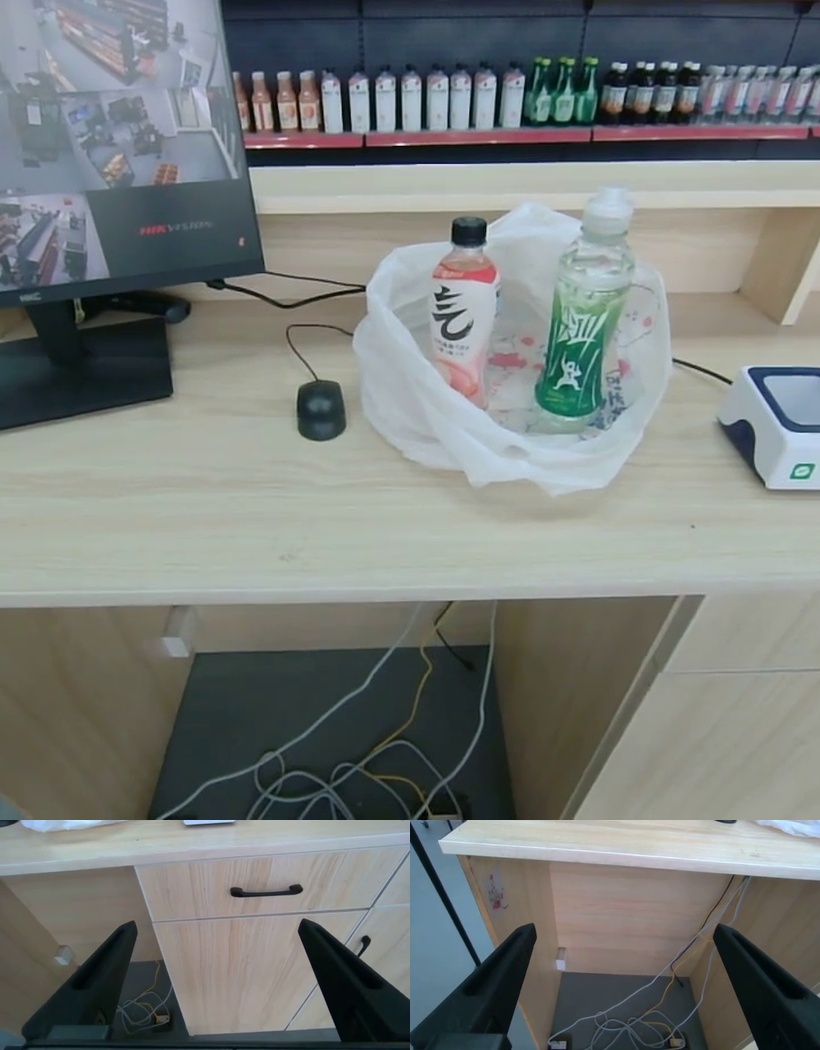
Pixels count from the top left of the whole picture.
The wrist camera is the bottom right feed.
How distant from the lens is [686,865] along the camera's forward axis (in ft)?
1.121

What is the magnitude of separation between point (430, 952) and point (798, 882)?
177.8cm

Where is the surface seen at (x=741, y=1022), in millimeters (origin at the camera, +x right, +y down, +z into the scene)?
(493, 344, 899)

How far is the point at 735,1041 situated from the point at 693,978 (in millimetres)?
419

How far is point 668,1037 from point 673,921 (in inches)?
22.58

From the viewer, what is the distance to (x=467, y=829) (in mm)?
341

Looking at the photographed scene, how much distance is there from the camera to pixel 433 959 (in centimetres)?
129.7

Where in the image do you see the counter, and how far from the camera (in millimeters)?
(595, 837), 359 millimeters

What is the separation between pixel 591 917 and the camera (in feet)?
3.410

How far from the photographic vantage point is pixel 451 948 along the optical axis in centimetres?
136.2

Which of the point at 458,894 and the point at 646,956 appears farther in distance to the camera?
the point at 458,894

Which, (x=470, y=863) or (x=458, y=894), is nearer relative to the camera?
(x=470, y=863)

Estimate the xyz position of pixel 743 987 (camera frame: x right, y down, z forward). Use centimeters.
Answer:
(6.1, 2.5, 10.9)

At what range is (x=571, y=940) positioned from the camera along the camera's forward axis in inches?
44.94

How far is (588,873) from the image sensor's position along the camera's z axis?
892 mm

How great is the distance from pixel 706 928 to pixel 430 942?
1.587m

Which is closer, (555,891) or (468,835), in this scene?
(468,835)

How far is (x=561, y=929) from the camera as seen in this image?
1.089m
